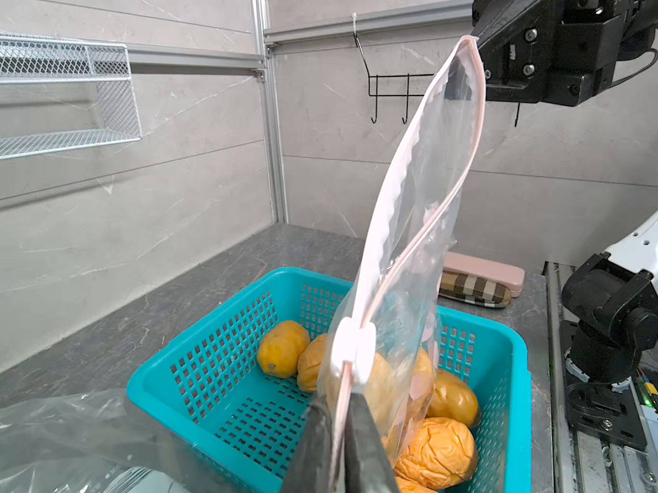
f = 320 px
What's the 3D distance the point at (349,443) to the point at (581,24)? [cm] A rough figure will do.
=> 26 centimetres.
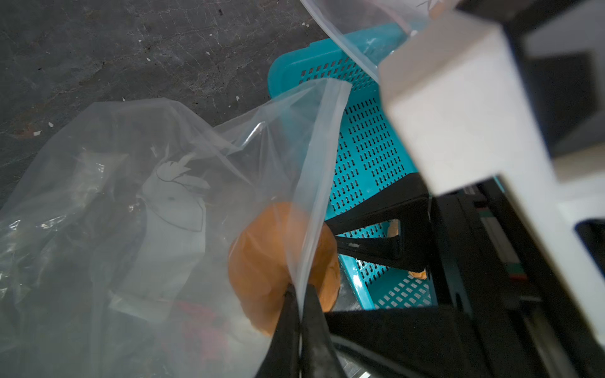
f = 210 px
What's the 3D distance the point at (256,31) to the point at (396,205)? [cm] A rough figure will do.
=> 33 centimetres.
